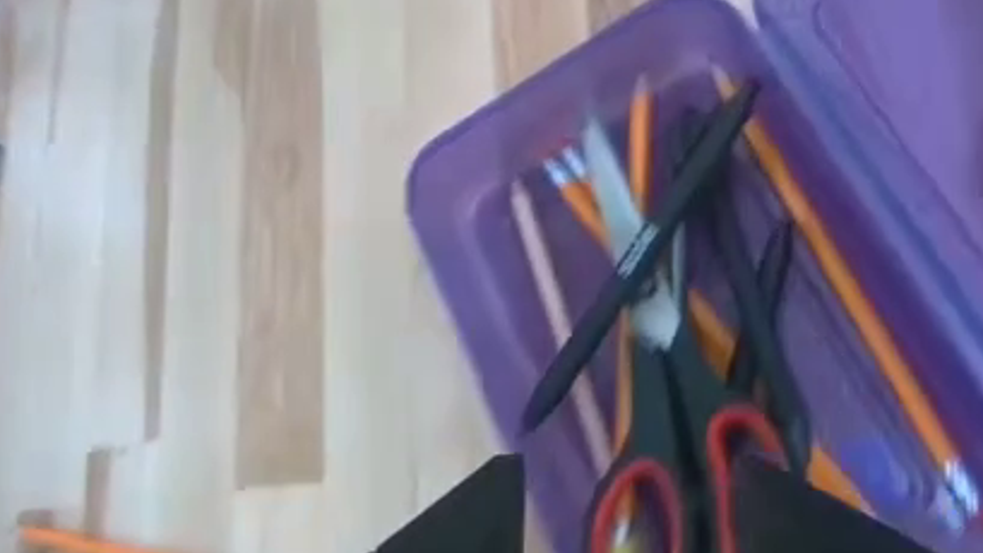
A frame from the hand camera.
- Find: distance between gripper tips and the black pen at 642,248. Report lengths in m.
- 0.170 m.
